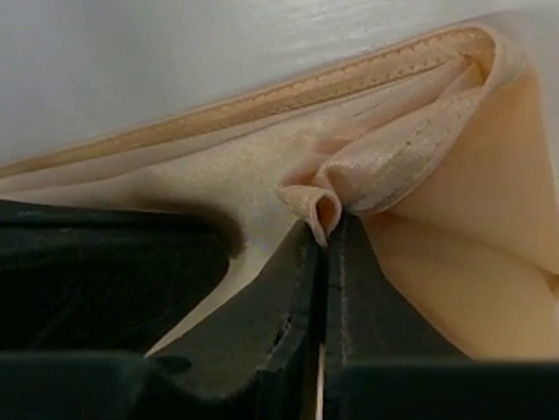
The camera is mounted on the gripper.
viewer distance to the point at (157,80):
6.8 in
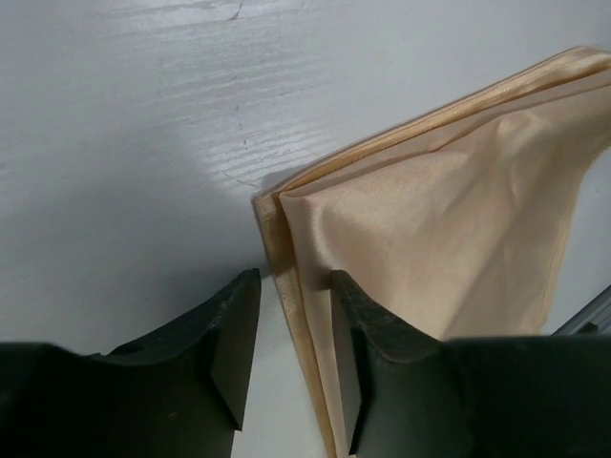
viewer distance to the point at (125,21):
3.8 in
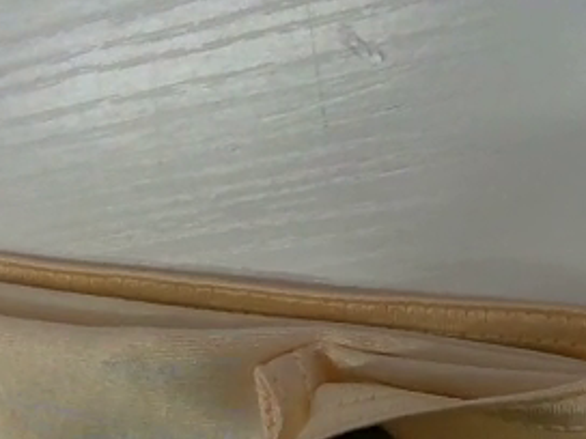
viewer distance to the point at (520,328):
5.3 in
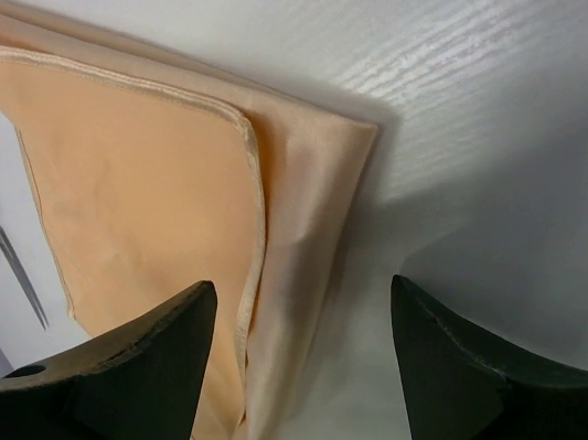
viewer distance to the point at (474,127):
4.4 in
